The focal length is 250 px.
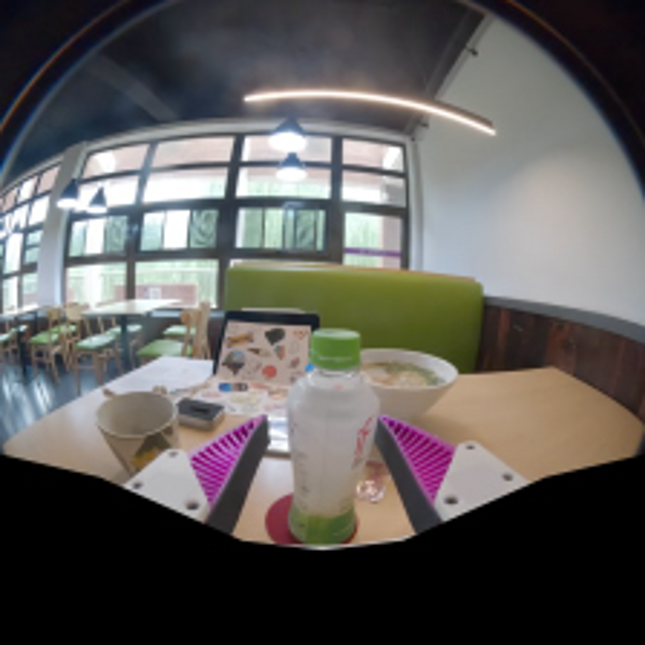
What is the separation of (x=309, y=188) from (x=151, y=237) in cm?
221.1

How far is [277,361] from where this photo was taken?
1.888 ft

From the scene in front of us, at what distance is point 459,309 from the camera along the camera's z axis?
3.854 ft

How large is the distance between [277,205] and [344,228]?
0.90m

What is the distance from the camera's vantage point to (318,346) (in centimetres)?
14.4

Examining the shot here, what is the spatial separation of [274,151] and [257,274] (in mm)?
2680

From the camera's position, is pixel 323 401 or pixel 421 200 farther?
pixel 421 200

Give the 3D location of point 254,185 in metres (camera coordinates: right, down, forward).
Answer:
(-0.884, -1.763, 2.852)

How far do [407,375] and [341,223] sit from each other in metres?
2.95

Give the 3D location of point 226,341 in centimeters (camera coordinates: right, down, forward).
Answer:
(-24.0, 4.9, 59.2)

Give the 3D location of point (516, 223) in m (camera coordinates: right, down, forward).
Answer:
(1.193, -0.605, 1.103)

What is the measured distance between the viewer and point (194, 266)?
285.0 centimetres

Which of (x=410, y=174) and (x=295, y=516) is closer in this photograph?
(x=295, y=516)

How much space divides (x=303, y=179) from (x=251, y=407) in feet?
10.57

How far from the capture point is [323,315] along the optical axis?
3.845 ft

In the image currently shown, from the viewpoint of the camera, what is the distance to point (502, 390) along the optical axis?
0.48 metres

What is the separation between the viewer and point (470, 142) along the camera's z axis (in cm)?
140.5

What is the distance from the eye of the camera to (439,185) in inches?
88.08

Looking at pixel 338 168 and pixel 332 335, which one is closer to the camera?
pixel 332 335

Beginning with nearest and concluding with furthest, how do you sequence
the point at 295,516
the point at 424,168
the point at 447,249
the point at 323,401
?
the point at 323,401 < the point at 295,516 < the point at 447,249 < the point at 424,168

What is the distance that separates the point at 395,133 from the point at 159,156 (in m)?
3.33

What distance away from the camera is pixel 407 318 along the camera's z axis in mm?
1176

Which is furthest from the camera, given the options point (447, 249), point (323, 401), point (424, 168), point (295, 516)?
point (424, 168)
